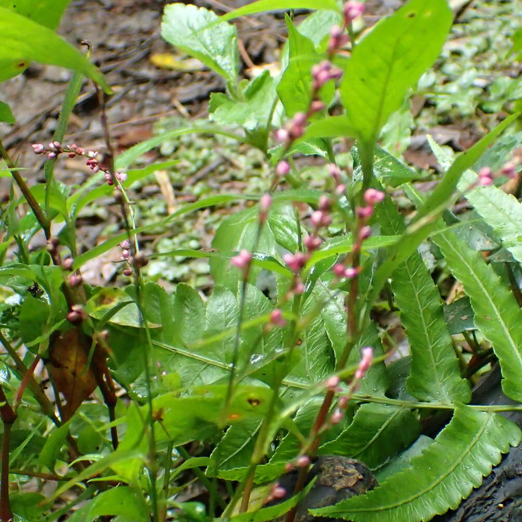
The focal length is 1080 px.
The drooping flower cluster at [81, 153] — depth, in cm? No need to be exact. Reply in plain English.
The camera is separated from the drooping flower cluster at [81, 153] by 29 cm.

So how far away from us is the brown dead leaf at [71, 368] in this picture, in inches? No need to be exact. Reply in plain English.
The distance from the camera to the brown dead leaf at [71, 368] is 12 in.

